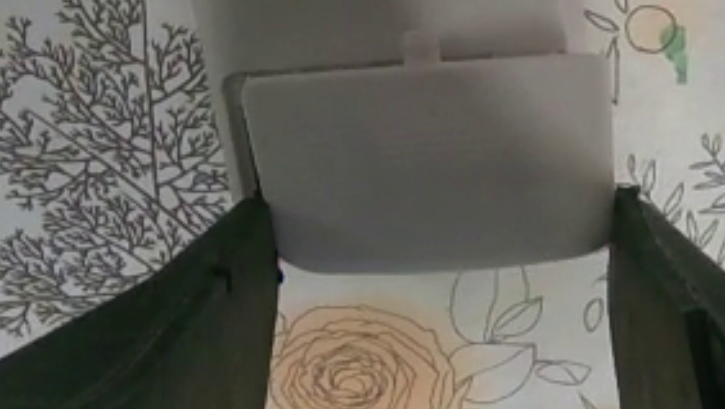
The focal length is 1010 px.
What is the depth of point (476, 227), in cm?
14.4
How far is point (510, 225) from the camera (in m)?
0.144
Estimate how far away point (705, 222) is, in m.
0.177
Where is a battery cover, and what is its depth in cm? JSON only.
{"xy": [417, 158], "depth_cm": 14.0}
